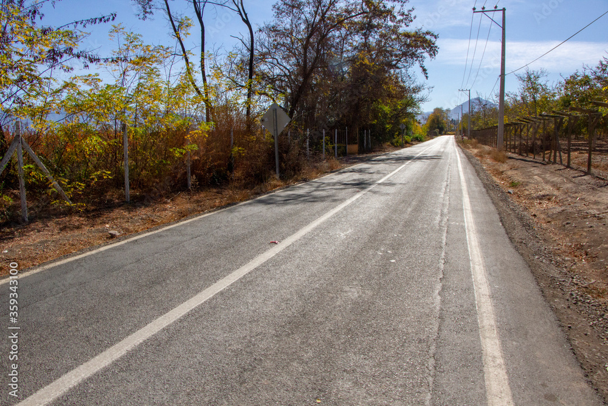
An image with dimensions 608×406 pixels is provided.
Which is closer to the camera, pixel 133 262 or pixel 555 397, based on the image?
pixel 555 397

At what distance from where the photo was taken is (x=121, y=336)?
3.28 metres

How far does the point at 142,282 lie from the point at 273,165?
39.1ft

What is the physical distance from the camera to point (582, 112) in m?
14.9

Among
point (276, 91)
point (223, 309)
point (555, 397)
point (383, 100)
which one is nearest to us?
point (555, 397)

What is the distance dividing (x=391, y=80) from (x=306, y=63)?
10.0 meters

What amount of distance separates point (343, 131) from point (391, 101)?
495 cm

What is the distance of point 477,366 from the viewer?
114 inches

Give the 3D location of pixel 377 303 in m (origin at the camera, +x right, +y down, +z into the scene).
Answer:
(0.72, 0.98, 3.95)

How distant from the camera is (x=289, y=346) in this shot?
3.15m

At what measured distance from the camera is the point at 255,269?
492 cm

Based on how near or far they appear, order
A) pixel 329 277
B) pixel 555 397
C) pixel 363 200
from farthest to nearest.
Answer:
pixel 363 200 → pixel 329 277 → pixel 555 397

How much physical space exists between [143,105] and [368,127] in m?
31.1

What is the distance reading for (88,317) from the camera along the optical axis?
364cm

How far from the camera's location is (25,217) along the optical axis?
302 inches

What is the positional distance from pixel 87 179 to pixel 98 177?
1.79 feet

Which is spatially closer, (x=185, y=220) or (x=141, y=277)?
(x=141, y=277)

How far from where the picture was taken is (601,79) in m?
23.2

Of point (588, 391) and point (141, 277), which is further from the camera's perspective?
point (141, 277)

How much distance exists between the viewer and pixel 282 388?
8.63 ft

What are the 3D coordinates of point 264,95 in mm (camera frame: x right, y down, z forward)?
(-2079, -5617, 21016)

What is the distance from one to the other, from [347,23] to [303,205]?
18314 millimetres

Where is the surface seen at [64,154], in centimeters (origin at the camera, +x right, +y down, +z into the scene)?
(-564, -113, 949)
